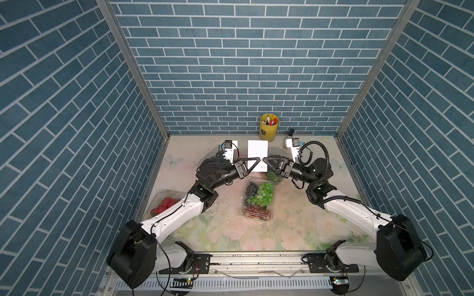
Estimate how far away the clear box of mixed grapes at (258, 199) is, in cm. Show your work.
Opposite edges: (257, 219), (259, 179)
True size ≈ 20.3 cm
Apparent size = √((259 - 257)² + (219 - 179)²) = 40 px
Focal length ≈ 180 px
Depth = focal length × true size / apparent size = 180 × 20.3 / 40 = 91.3 cm
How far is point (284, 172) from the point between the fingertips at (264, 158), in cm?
9.4
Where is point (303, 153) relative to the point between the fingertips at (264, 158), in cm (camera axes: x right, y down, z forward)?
14.7, -1.9, -0.7
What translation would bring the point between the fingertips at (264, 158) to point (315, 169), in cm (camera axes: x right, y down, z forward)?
15.5, 3.0, -10.5
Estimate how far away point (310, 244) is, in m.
0.809
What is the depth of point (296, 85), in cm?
100.2
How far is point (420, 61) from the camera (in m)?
0.698
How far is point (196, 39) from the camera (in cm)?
82.1
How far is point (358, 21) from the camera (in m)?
0.772
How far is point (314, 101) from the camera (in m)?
1.079
